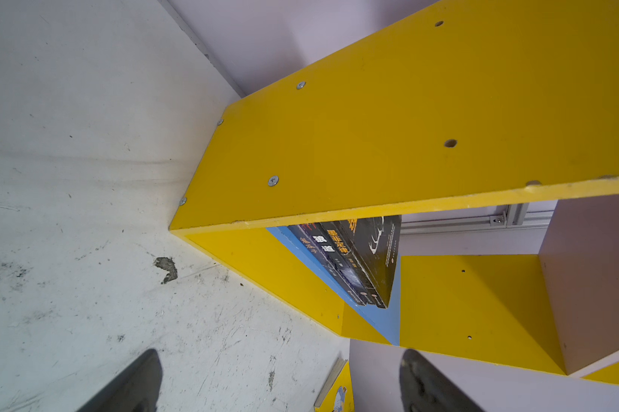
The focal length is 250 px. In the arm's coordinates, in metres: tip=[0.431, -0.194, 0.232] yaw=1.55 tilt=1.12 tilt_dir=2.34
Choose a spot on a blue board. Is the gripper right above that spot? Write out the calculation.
Blue board: pixel (384, 319)
Going straight down, the gripper lands at: (70, 322)
Gap right in the picture ≈ 0.435 m
Gap up in the picture ≈ -0.034 m
Picture right, in the arm's axes = (cos(yaw), sin(yaw)) = (cos(1.55), sin(1.55)) = (0.021, 1.000)
Picture up, in the arm's axes = (-sin(yaw), cos(yaw)) = (-1.000, 0.021)
Move = gap right × picture right + gap up × picture up = 0.435 × (0.021, 1.000) + (-0.034) × (-1.000, 0.021) = (0.043, 0.434) m
New position = tip + move = (0.431, -0.194) + (0.043, 0.434) = (0.474, 0.240) m
Length of the move = √(0.043² + 0.434²) = 0.436 m
Lined up (within 0.02 m)? 0.436 ≥ 0.02, so no
